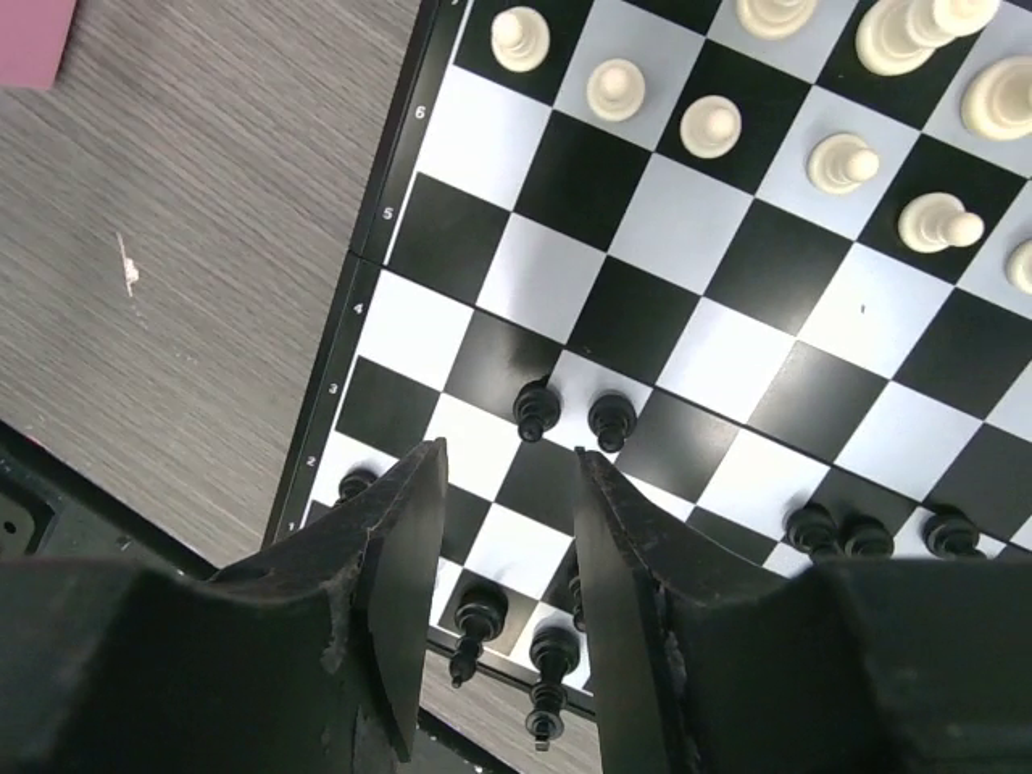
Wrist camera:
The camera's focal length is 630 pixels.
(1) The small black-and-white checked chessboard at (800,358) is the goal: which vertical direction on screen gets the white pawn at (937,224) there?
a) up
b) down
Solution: b) down
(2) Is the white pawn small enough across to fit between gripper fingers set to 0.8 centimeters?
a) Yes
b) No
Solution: b) No
